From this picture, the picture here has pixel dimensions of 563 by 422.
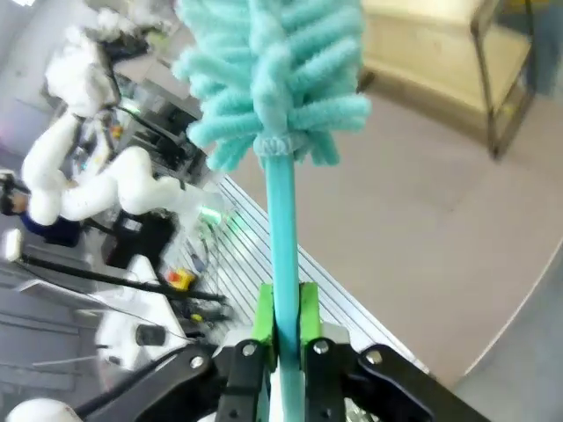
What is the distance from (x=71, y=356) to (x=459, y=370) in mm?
4061

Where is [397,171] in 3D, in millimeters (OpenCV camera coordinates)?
(248, -96, 651)

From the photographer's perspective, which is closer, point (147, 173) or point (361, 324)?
point (361, 324)

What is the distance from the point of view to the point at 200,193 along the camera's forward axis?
44.24 inches

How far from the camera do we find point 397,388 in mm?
77

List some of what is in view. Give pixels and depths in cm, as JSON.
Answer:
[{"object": "teal fluffy duster", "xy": [272, 71], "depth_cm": 9.3}]

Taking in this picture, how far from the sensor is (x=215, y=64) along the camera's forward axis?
0.097m

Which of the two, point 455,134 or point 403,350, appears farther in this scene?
point 455,134

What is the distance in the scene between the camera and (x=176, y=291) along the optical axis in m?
0.767

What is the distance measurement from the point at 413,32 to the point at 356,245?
0.466 m

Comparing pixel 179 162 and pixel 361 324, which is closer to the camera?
pixel 361 324

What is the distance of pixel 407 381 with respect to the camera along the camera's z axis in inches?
3.07

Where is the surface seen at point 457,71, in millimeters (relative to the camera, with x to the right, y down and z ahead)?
(303, -249, 451)

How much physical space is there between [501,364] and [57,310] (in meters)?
4.420

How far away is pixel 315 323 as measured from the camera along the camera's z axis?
11.4 cm

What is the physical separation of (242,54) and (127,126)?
236.1cm

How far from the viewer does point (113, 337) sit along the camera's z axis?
123.5 centimetres

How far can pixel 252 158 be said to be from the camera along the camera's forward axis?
3.100ft
